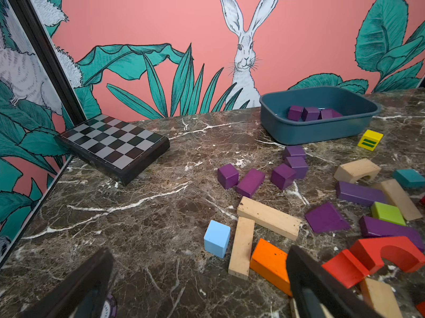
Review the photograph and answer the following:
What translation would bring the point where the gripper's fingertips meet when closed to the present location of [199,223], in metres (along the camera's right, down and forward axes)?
(-0.014, 0.048, 0.193)

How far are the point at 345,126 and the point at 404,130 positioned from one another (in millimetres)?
182

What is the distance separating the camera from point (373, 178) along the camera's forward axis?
0.351 m

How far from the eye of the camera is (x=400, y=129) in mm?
479

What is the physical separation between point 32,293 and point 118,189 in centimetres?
17.1

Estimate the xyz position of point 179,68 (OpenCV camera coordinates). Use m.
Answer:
(-0.101, -0.257, 0.523)

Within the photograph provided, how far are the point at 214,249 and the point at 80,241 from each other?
0.682 ft

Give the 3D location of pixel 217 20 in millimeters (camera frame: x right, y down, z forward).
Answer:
(13, -352, 475)

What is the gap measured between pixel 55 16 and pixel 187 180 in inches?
19.80

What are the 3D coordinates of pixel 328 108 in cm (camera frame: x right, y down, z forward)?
(33.5, -13.9, 54.8)

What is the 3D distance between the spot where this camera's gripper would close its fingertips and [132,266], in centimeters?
19.8

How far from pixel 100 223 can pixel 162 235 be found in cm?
11.1

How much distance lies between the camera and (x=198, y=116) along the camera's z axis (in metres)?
0.558

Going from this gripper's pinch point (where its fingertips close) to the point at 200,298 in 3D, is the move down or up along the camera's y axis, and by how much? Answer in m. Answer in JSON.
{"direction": "down", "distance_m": 0.108}

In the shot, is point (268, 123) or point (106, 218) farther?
point (268, 123)

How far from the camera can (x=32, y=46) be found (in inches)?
15.58

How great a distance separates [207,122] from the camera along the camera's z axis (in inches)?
20.76

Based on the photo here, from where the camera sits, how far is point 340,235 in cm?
27.8

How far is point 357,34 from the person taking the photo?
571 mm

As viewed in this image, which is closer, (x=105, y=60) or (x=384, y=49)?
(x=105, y=60)

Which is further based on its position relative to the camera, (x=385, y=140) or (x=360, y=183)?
(x=385, y=140)

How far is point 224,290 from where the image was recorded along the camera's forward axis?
0.224m

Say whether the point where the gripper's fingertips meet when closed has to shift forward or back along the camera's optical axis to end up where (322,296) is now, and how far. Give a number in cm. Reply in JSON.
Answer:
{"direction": "back", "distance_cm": 2.1}

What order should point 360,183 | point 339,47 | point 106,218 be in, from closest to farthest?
point 106,218 < point 360,183 < point 339,47

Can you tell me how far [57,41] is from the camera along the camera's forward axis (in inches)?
16.84

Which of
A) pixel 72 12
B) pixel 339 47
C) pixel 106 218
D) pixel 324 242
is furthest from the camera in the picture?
pixel 339 47

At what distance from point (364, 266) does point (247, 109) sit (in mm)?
442
